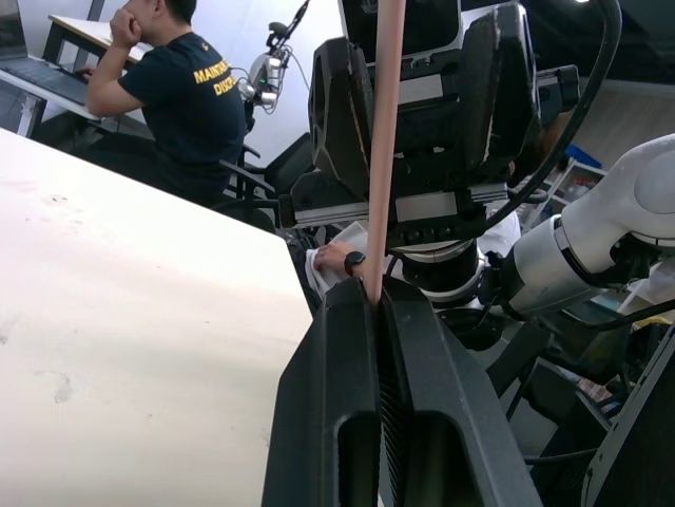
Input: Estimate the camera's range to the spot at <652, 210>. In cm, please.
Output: 22.7 centimeters
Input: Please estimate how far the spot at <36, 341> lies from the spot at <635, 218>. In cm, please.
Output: 37.3 centimeters
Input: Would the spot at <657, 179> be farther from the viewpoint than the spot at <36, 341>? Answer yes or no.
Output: no
